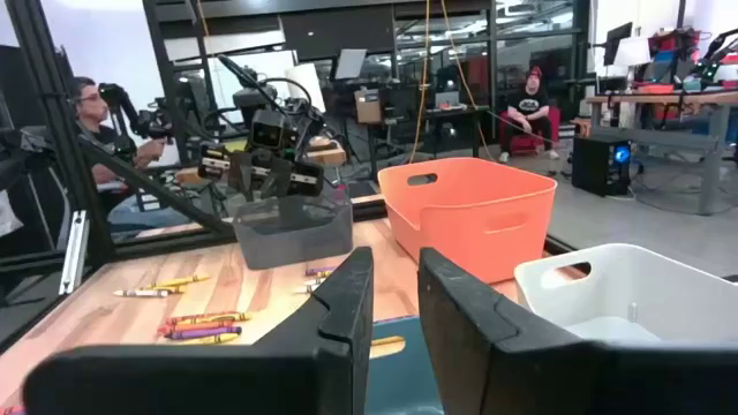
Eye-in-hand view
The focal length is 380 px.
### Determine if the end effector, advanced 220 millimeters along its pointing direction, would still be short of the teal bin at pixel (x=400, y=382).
Nope

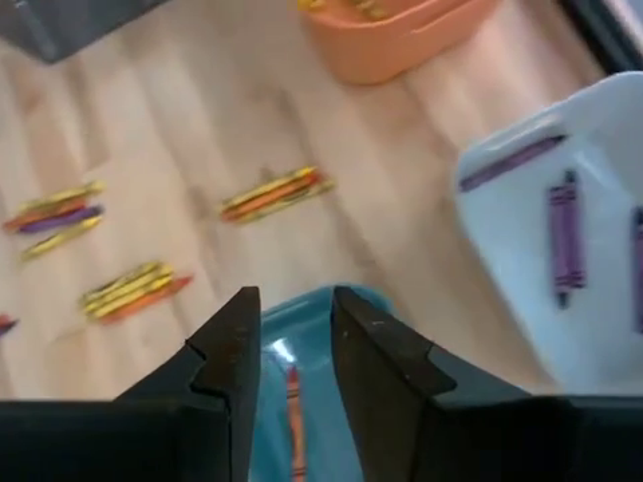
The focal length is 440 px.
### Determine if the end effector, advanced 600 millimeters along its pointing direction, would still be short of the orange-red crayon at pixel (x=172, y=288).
Nope

